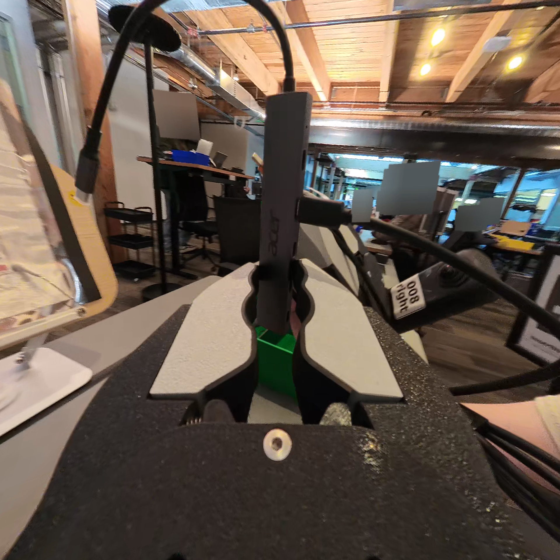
closest between the black lamp pole near x=154, y=151 and the green bin near x=274, y=360 ... the green bin
Euclidean the spot at pixel x=466, y=337–the green bin near x=274, y=360 ... 258.6 centimeters
excess range of the spot at pixel x=345, y=58 relative to the white stand near x=44, y=376 ... 384.7 centimeters
the grey table near x=121, y=333 z-depth ... 53.2 centimeters
